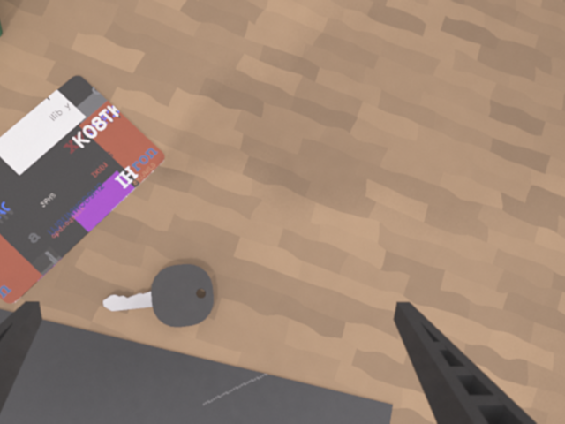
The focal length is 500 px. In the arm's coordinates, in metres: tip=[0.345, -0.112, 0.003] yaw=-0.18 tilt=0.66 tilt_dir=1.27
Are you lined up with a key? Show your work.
Key: at (172, 296)
Going straight down, the gripper lands at: (206, 314)
Offset right in the image ≈ -0.013 m
Offset up in the image ≈ 0.007 m
Image right, in the arm's axes = (cos(yaw), sin(yaw)) = (cos(-0.18), sin(-0.18)) = (0.984, -0.179)
Image up, in the arm's axes = (-sin(yaw), cos(yaw)) = (0.179, 0.984)
Move = offset right × image right + offset up × image up = -0.013 × (0.984, -0.179) + 0.007 × (0.179, 0.984) = (-0.012, 0.009) m
Goal = tip + move = (0.345, -0.112) + (-0.012, 0.009) = (0.333, -0.103) m
Distance to move = √((-0.012)² + 0.009²) = 0.015 m
Lined up (within 0.02 m)? 0.015 < 0.02, so yes
